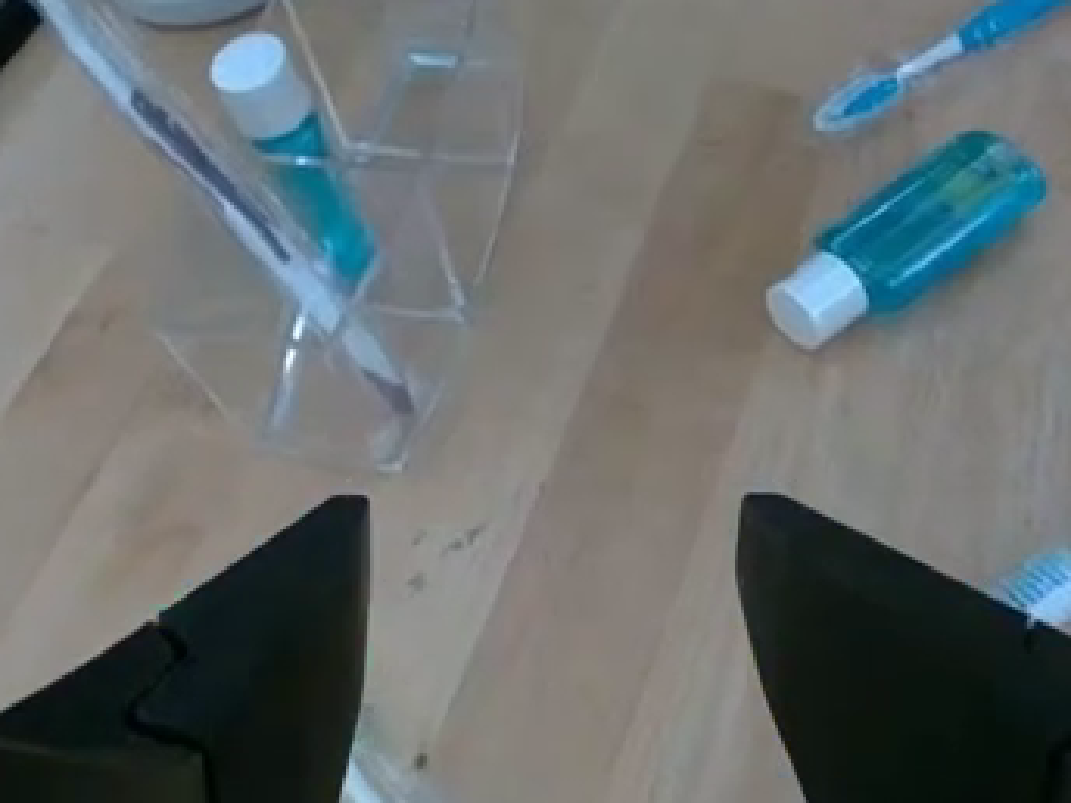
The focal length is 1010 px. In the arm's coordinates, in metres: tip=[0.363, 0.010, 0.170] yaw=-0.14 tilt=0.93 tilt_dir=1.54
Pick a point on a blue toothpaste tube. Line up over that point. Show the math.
Blue toothpaste tube: at (300, 178)
Spot straight below the gripper: (592, 796)
Offset right in the picture ≈ -0.075 m
Offset up in the picture ≈ 0.165 m
Picture right, in the arm's axes = (cos(yaw), sin(yaw)) = (cos(-0.14), sin(-0.14)) = (0.990, -0.140)
Picture up, in the arm's axes = (-sin(yaw), cos(yaw)) = (0.140, 0.990)
Move = offset right × picture right + offset up × picture up = -0.075 × (0.990, -0.140) + 0.165 × (0.140, 0.990) = (-0.051, 0.174) m
Goal = tip + move = (0.363, 0.010) + (-0.051, 0.174) = (0.312, 0.184) m
Length of the move = √((-0.051)² + 0.174²) = 0.181 m
Lined up already (within 0.02 m)? 0.181 ≥ 0.02, so no
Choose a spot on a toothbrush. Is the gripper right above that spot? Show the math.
Toothbrush: at (154, 110)
Spot straight below the gripper: (592, 796)
Offset right in the picture ≈ -0.103 m
Offset up in the picture ≈ 0.156 m
Picture right, in the arm's axes = (cos(yaw), sin(yaw)) = (cos(-0.14), sin(-0.14)) = (0.990, -0.140)
Picture up, in the arm's axes = (-sin(yaw), cos(yaw)) = (0.140, 0.990)
Move = offset right × picture right + offset up × picture up = -0.103 × (0.990, -0.140) + 0.156 × (0.140, 0.990) = (-0.080, 0.169) m
Goal = tip + move = (0.363, 0.010) + (-0.080, 0.169) = (0.283, 0.179) m
Length of the move = √((-0.080)² + 0.169²) = 0.187 m
Lined up (within 0.02 m)? 0.187 ≥ 0.02, so no
